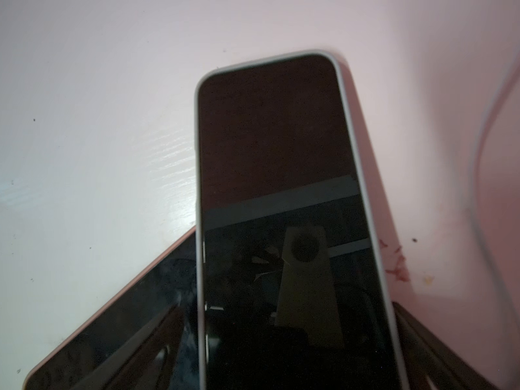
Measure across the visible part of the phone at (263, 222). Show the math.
Real span ≈ 7.9 cm
Edge pixels: (197, 225), (371, 219)
Apparent span = √((371 − 197)² + (225 − 219)²) = 174 px
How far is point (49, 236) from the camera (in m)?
0.142
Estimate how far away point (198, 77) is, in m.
0.134
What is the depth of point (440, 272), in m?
0.097
